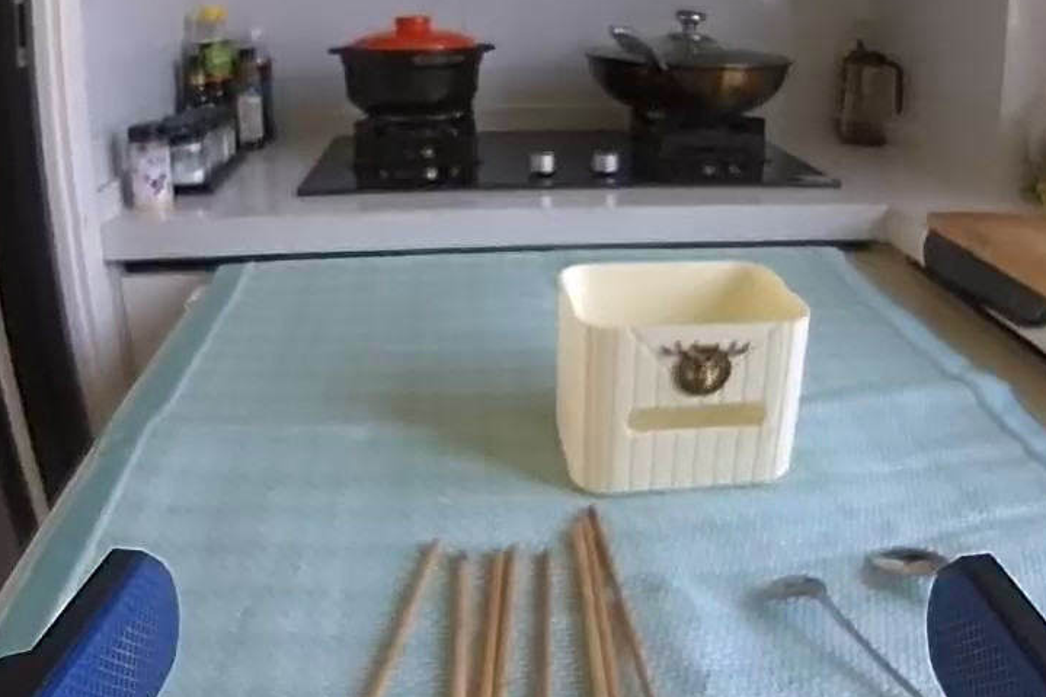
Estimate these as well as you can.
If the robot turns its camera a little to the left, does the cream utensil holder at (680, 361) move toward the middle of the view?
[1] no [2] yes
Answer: 1
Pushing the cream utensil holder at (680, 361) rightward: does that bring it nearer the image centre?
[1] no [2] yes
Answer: 1
